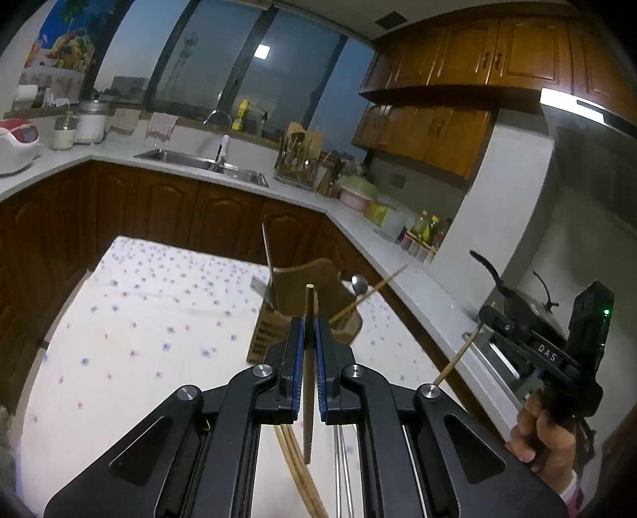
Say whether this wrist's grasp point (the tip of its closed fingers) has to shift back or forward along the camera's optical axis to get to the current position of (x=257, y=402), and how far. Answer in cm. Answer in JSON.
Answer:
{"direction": "back", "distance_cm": 6.4}

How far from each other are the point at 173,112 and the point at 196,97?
210mm

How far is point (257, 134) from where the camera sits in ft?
5.250

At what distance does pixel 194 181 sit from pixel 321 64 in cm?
144.1

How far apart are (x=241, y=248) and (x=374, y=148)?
3.646 ft

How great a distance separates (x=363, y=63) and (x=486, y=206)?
65.84 inches

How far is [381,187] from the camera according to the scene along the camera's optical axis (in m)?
1.834

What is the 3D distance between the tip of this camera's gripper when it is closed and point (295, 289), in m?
0.250

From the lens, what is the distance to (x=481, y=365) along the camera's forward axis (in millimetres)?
489

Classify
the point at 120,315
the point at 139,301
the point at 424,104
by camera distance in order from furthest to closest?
the point at 424,104 → the point at 139,301 → the point at 120,315

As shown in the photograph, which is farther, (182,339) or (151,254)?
(151,254)

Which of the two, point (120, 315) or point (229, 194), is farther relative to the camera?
point (229, 194)

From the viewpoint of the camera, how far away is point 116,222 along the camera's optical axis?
1.080 metres

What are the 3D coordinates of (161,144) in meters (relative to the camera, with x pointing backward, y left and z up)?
(-1.382, 1.029, 0.834)

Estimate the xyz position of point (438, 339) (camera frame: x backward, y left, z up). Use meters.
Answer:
(-0.569, -0.356, -0.209)

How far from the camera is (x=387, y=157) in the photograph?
1800 millimetres

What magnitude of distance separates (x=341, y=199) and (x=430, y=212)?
697 mm

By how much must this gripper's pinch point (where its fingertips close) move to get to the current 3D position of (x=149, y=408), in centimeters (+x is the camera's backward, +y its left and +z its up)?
(-9.3, 19.9, -15.1)

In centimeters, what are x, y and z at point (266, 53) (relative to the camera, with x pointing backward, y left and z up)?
(-138.4, 31.5, 162.8)

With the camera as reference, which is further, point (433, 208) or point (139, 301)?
point (433, 208)

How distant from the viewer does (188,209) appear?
118.0cm

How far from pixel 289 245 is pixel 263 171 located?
0.640 m

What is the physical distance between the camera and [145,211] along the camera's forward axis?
43.71 inches

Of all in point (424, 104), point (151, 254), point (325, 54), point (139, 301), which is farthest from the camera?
point (325, 54)

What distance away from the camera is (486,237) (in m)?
0.768

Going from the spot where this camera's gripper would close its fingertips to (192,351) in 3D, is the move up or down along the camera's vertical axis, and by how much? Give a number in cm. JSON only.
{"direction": "down", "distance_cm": 10.6}

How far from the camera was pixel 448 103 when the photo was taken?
923 mm
